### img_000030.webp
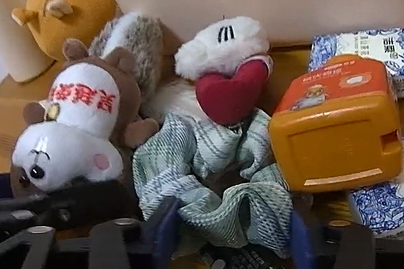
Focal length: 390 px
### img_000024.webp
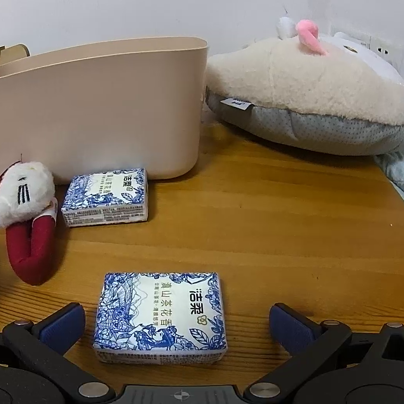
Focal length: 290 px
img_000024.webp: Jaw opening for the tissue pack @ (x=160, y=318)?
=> 6 cm.
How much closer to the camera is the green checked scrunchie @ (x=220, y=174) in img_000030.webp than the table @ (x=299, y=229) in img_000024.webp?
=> 4 cm.
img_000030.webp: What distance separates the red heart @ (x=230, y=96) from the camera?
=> 17 cm.
